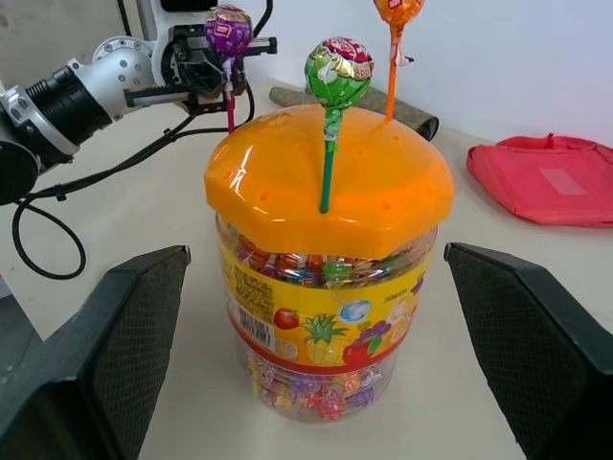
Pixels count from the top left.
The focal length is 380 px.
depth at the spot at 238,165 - 19 cm
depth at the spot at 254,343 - 23 cm
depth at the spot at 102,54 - 29 cm
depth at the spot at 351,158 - 18 cm
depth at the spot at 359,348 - 21 cm
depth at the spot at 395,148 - 19 cm
